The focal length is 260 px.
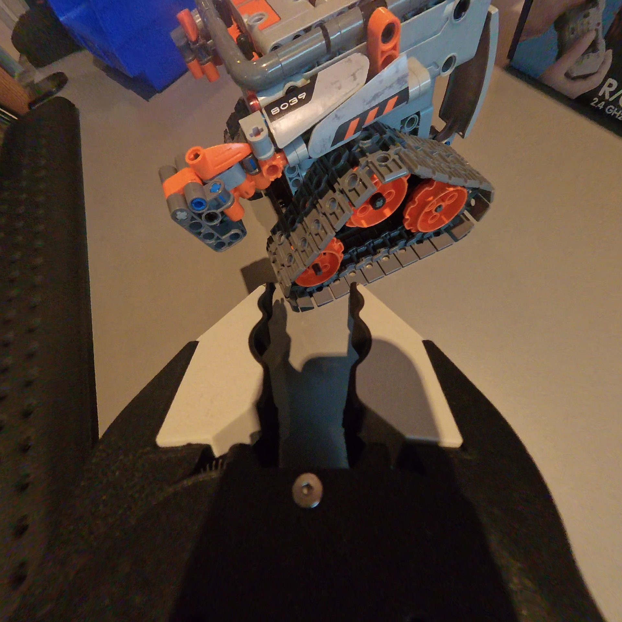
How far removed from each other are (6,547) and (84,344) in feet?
0.394

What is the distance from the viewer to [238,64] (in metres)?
0.088

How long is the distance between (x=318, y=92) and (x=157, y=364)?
18.7 centimetres

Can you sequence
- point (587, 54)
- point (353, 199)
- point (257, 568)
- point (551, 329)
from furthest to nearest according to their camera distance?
point (587, 54) → point (551, 329) → point (353, 199) → point (257, 568)

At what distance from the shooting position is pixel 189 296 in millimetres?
203

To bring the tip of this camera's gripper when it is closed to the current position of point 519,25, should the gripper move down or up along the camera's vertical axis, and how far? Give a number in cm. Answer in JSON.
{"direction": "up", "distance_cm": 19.7}

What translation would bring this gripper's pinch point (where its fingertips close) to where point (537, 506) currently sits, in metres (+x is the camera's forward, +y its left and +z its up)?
(-0.101, -0.044, -0.053)

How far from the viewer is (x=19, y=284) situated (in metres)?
0.221

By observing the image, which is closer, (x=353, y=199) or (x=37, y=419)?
(x=353, y=199)

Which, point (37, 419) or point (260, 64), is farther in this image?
point (37, 419)

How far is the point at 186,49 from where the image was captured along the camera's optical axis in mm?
149

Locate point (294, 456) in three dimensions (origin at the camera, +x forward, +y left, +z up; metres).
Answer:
(0.146, 0.009, -0.081)

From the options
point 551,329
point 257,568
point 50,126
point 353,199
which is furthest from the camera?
point 50,126

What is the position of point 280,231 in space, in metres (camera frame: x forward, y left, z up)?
(0.146, 0.017, 0.044)

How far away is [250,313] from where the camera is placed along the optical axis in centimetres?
10.6

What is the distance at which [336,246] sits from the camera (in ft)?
0.503

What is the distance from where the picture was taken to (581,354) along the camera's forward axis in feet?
0.435

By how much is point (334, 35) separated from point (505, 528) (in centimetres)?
13.7

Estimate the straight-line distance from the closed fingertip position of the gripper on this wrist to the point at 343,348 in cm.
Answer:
4.4

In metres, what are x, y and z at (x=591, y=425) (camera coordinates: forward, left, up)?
(0.122, -0.131, -0.054)

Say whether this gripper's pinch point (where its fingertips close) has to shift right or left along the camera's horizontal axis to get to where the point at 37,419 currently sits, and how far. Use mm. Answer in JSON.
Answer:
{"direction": "left", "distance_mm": 178}

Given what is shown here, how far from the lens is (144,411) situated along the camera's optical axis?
0.068 metres

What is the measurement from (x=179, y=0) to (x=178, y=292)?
0.341 metres

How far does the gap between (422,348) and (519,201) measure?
5.99 inches

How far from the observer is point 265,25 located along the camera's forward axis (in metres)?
0.091

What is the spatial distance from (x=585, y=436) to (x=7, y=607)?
292 mm

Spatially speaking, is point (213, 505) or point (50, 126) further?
point (50, 126)
